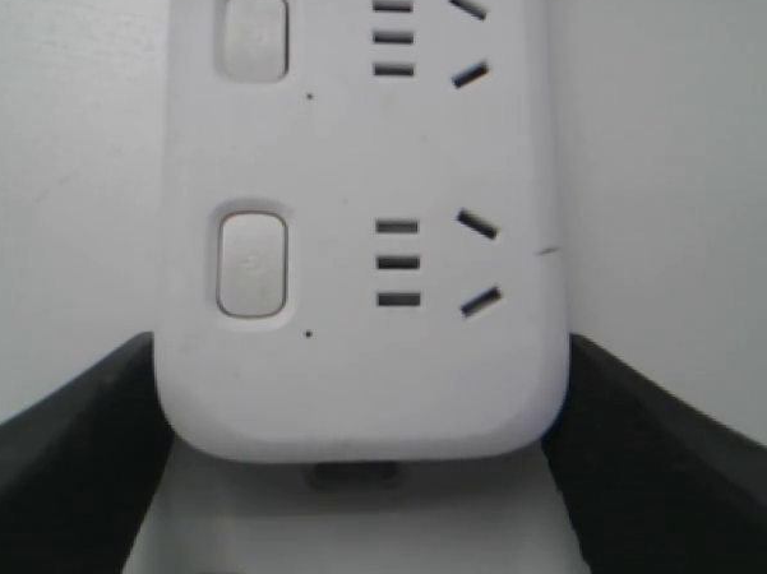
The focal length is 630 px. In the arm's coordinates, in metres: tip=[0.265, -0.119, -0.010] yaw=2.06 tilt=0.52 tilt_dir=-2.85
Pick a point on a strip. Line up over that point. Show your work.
Strip: at (359, 217)
Spot straight below the gripper: (365, 406)
Offset right in the picture ≈ -0.005 m
Offset up in the picture ≈ 0.032 m
Picture right, in the arm's axes = (cos(yaw), sin(yaw)) = (cos(2.06), sin(2.06)) = (-0.470, 0.883)
Picture up, in the arm's axes = (-sin(yaw), cos(yaw)) = (-0.883, -0.470)
Move = offset right × picture right + offset up × picture up = -0.005 × (-0.470, 0.883) + 0.032 × (-0.883, -0.470) = (-0.026, -0.019) m
New position = tip + move = (0.265, -0.119) + (-0.026, -0.019) = (0.239, -0.138) m
Distance to move = √((-0.026)² + (-0.019)²) = 0.032 m
Lined up before the move (within 0.02 m)? 0.032 ≥ 0.02, so no
